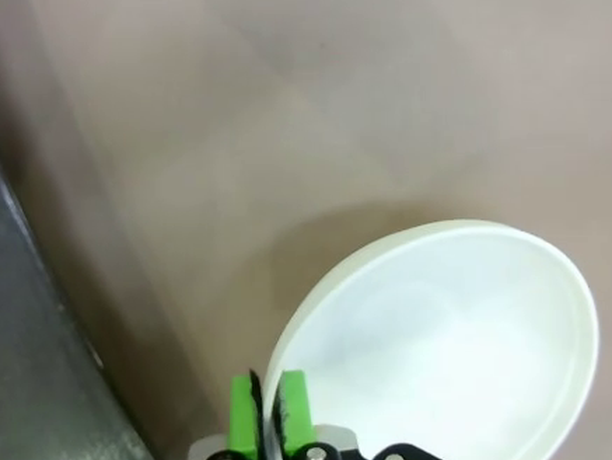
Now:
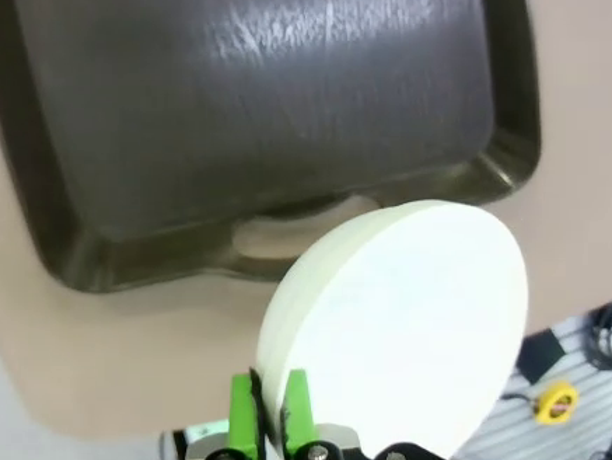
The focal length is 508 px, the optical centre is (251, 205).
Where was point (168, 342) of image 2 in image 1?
out of view
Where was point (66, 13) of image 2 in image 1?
out of view
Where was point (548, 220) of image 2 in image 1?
out of view
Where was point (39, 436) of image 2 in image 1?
out of view
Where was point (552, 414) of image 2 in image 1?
out of view
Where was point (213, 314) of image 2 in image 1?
out of view
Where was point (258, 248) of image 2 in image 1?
out of view
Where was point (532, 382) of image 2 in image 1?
out of view
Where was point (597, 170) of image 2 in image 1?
out of view
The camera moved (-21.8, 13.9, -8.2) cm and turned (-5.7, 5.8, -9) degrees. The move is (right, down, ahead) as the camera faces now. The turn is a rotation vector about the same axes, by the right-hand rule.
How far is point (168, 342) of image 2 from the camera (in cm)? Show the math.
Match in image 1: out of view, so can't triangulate
Depth by eye ≈ 30.1 cm
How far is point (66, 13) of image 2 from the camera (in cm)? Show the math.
Match in image 1: out of view, so can't triangulate
Depth by eye ≈ 23.4 cm
